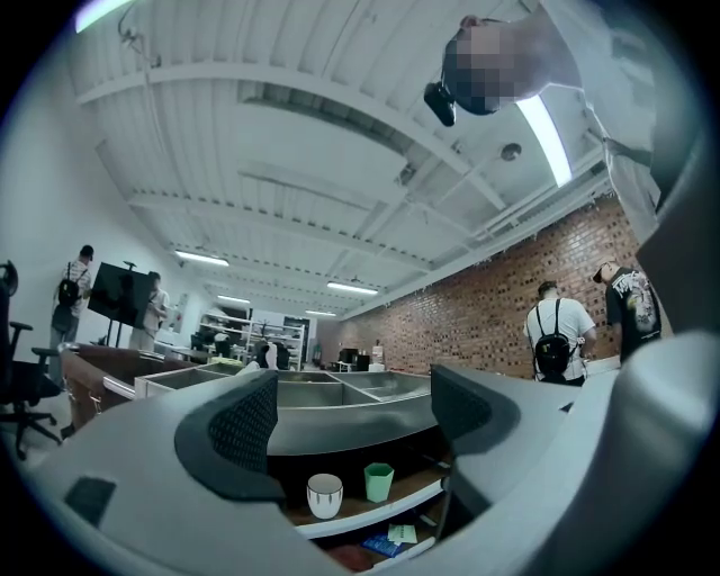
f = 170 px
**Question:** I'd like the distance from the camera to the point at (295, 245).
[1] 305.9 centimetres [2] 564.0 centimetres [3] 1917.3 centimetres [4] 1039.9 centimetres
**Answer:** 1

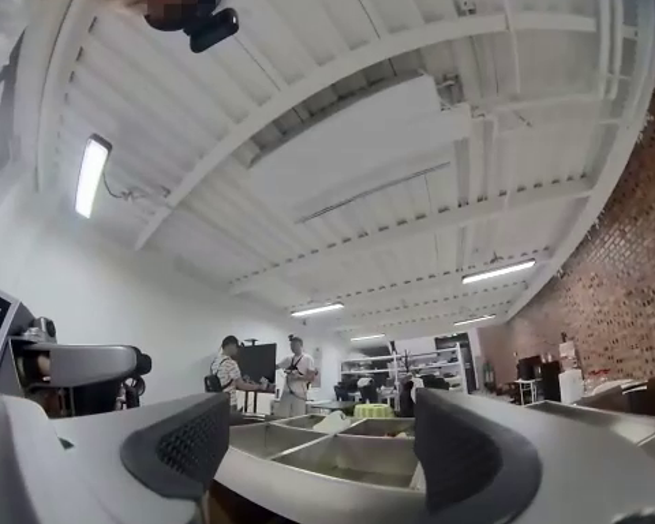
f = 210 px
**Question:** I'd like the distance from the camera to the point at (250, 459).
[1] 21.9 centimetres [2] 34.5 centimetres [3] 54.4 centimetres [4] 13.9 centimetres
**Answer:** 1

